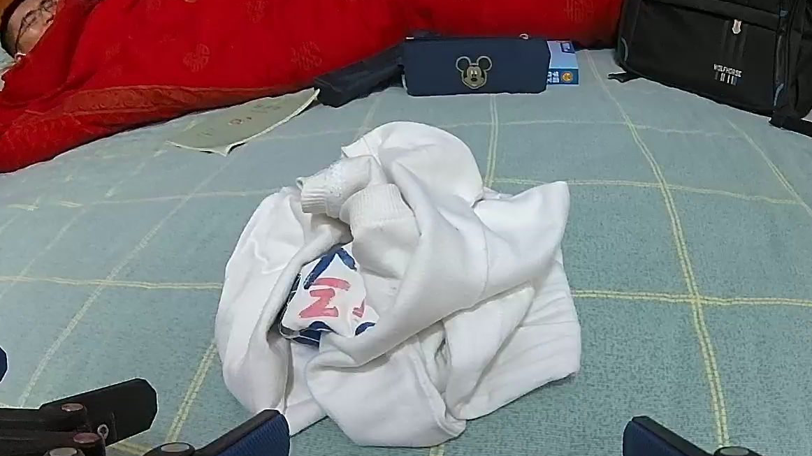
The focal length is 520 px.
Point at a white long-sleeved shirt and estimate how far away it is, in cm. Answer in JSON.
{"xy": [461, 269], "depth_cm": 24.8}
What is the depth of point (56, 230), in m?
0.477
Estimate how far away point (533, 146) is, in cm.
51.7
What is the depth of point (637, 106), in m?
0.620
